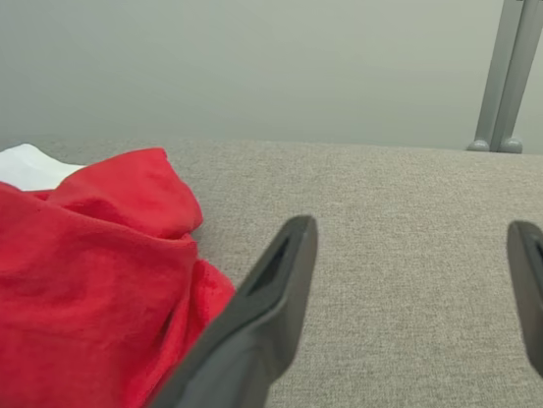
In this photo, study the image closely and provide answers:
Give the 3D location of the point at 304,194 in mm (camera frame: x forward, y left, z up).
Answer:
(337, -24, 7)

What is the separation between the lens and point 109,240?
0.637ft

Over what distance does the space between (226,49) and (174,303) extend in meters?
0.467

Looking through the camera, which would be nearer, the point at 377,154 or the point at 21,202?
the point at 21,202

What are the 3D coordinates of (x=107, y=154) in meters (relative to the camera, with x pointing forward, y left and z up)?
(0.394, 0.118, 0.037)

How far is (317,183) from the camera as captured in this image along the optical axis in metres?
0.352

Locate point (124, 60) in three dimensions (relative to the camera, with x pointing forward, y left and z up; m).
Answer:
(0.619, 0.168, 0.170)

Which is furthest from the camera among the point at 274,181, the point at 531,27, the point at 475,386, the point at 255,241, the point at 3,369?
the point at 531,27

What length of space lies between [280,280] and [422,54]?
2.032 feet

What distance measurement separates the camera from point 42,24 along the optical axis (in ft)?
1.932

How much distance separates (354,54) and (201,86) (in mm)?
202

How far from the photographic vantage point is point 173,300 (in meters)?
0.214

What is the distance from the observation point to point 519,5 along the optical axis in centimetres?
58.3

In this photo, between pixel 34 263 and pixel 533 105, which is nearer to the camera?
pixel 34 263

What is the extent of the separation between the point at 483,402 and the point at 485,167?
234 millimetres

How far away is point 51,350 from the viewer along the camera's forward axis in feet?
0.584

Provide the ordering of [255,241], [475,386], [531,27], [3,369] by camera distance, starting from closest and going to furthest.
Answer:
[3,369]
[475,386]
[255,241]
[531,27]

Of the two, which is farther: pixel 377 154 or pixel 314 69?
pixel 314 69

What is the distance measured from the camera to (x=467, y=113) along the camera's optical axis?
675 millimetres

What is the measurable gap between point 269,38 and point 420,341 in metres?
0.483

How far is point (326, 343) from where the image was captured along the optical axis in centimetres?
23.0

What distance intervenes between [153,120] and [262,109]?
13.8cm

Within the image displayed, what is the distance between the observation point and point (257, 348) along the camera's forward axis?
0.267ft
